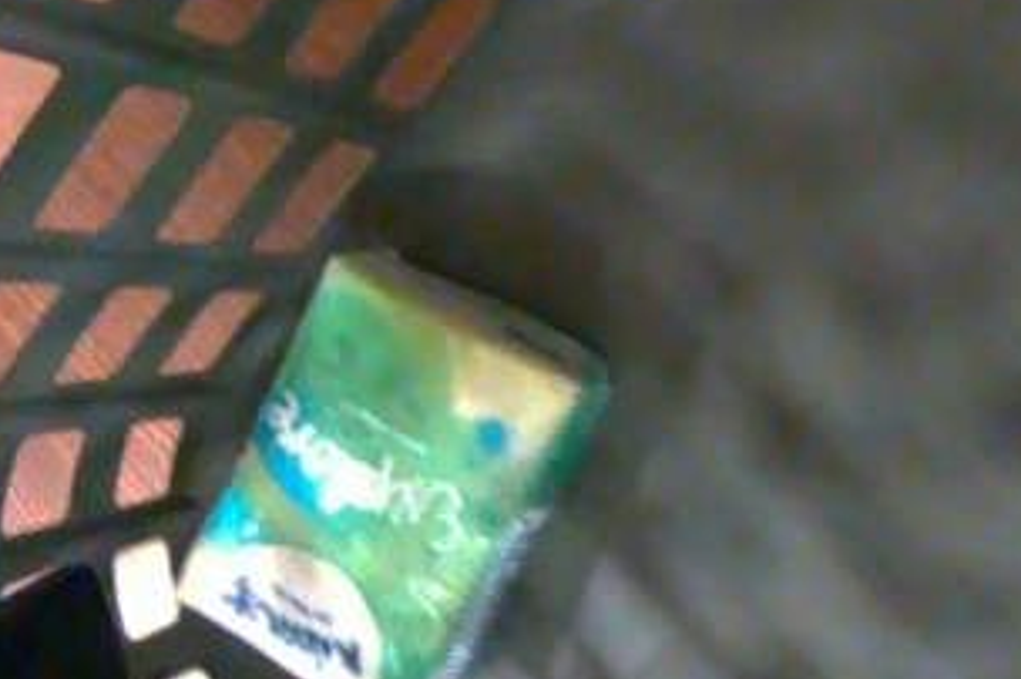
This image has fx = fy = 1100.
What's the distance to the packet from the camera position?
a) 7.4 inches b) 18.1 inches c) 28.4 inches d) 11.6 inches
a
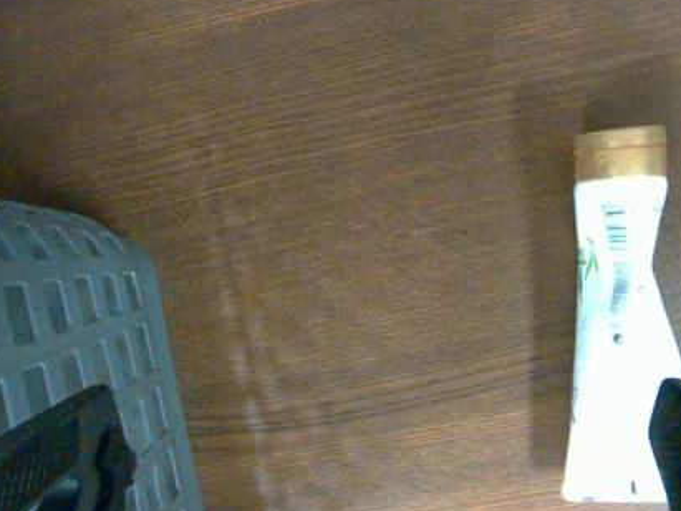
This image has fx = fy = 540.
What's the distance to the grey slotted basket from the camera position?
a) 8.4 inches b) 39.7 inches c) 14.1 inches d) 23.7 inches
a
